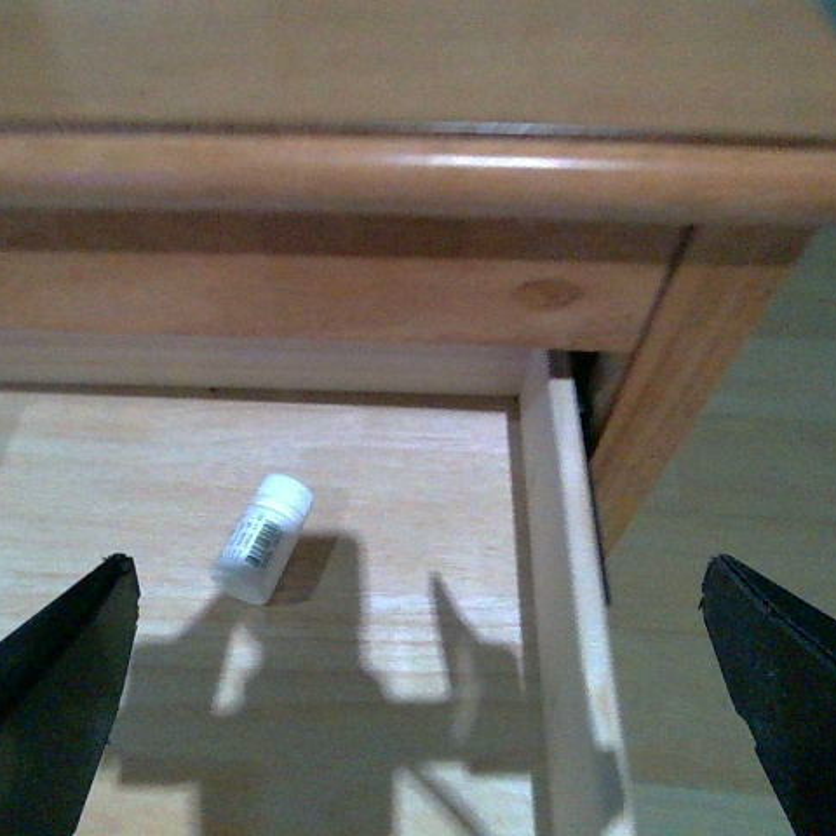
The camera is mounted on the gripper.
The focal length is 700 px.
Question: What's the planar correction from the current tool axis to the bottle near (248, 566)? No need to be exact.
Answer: 6 centimetres left and 14 centimetres down

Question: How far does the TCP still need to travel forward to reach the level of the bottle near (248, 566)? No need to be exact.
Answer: Around 16 centimetres

